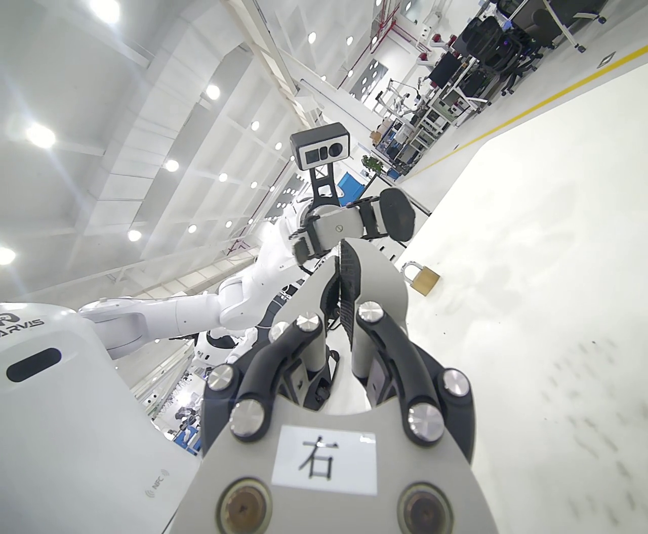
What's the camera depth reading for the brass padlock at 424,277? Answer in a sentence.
I'd say 41 cm.
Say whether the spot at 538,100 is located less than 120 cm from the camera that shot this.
No.
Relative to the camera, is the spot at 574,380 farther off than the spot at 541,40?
No.
